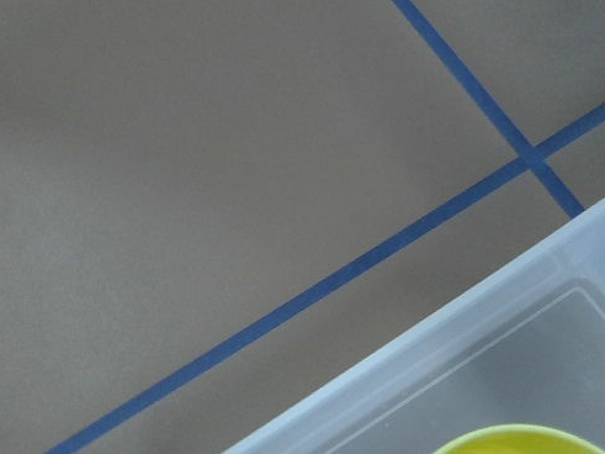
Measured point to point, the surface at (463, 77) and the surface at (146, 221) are 9 in apart.
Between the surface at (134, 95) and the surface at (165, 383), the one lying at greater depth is the surface at (134, 95).
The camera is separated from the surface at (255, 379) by 13 in.
